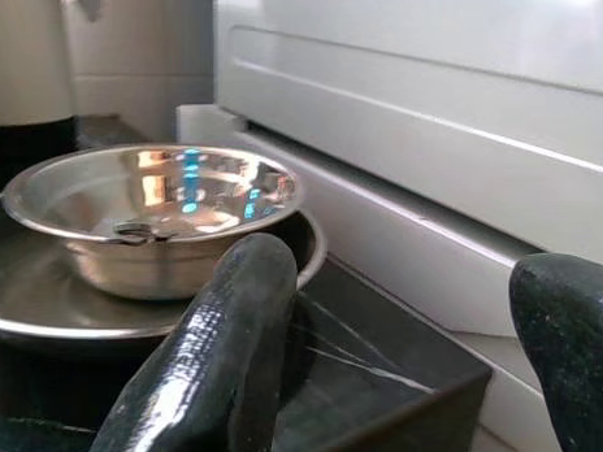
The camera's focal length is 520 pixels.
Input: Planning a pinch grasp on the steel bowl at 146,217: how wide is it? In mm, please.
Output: about 113 millimeters
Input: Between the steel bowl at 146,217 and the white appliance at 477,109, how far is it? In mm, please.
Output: about 200 millimeters
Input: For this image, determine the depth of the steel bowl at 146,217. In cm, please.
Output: about 30.1 centimeters
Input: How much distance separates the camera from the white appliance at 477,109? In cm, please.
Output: about 28.8 centimeters
